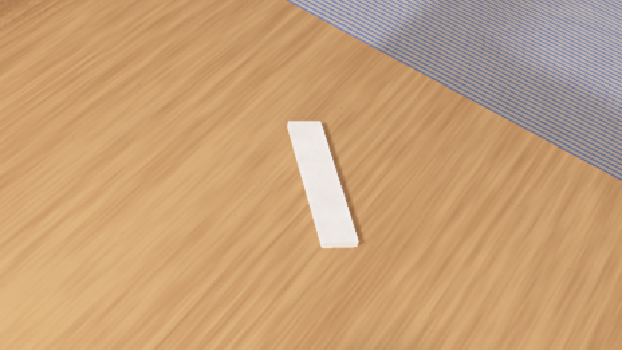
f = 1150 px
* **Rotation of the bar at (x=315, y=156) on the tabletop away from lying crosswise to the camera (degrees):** 77
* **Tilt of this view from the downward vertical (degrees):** 46
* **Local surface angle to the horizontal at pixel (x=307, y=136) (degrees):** 0
